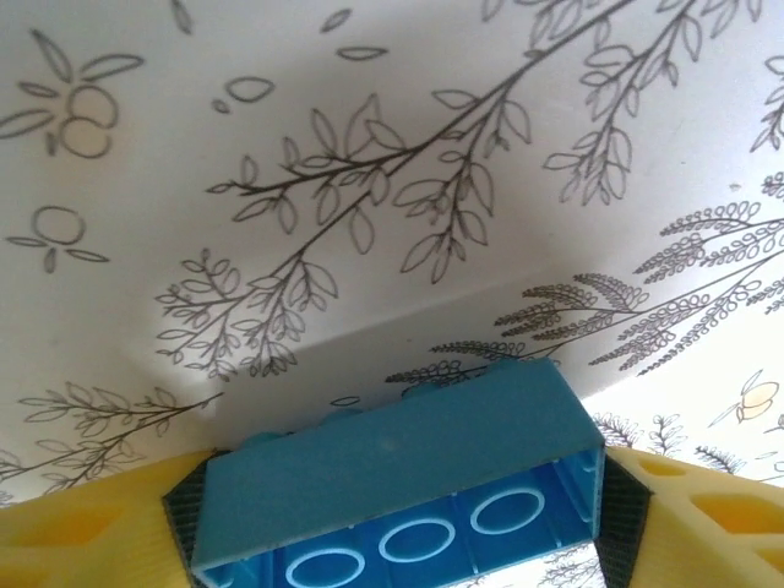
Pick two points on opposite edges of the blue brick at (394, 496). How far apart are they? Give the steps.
True size: about 6.7 cm
Endpoints: (192, 557), (600, 436)
Apparent size = sqrt((600 - 192)^2 + (557 - 436)^2) = 426 px
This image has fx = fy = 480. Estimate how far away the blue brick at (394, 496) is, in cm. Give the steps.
Distance = focal length * true size / apparent size = 480 * 6.7 / 426 = 7.5 cm
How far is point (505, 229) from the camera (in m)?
0.075
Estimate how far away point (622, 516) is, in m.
0.076
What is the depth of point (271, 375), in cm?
8.2
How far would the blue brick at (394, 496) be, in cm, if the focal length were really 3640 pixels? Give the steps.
Distance = focal length * true size / apparent size = 3640 * 6.7 / 426 = 57.2 cm
